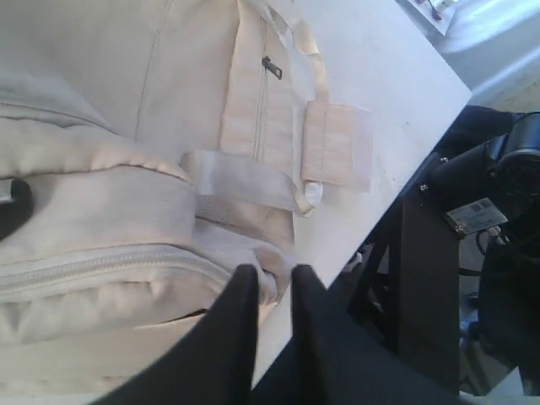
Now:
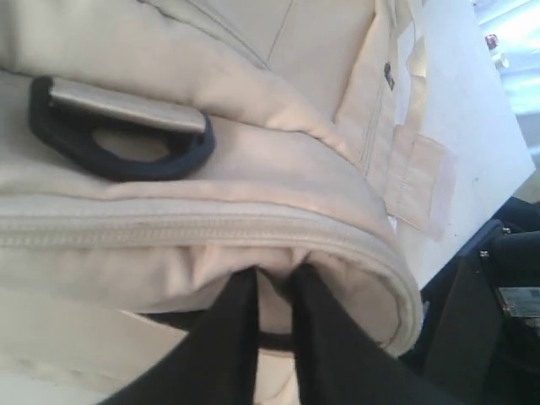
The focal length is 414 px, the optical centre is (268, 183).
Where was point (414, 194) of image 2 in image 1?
[335, 157]
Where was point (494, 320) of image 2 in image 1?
[450, 243]
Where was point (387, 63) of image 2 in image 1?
[265, 57]
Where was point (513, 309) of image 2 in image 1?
[465, 227]
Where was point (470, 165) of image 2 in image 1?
[397, 113]
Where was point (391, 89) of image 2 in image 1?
[280, 76]
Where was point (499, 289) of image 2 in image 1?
[447, 214]
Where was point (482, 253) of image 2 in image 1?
[421, 187]
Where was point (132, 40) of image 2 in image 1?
out of view
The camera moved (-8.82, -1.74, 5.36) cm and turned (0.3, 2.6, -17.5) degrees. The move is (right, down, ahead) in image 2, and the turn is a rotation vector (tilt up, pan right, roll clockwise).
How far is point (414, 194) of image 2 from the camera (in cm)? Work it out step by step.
In image 1: (335, 157)
Lens distortion: small
Corrected for the turn = (335, 157) rotated by (-0.3, -2.6, 17.5) degrees = (320, 178)
Shift in x = 320 - 414 = -94 px
Pixels from centre = 320 - 268 = 52 px
Depth = (focal length * move right - pixels from centre * move ahead) / shift = (414 * (-8.82) - 52 * 5.36) / (-94) = (-3651.48 - 278.72) / (-94) = -3930.2 / (-94) = 41.8 cm
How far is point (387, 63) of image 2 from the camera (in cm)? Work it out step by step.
In image 1: (265, 57)
Lens distortion: small
Corrected for the turn = (265, 57) rotated by (-0.3, -2.6, 17.5) degrees = (284, 61)
Shift in x = 284 - 387 = -103 px
Pixels from centre = 284 - 268 = 16 px
Depth = (focal length * move right - pixels from centre * move ahead) / shift = (414 * (-8.82) - 16 * 5.36) / (-103) = (-3651.48 - 85.76) / (-103) = -3737.24 / (-103) = 36.3 cm
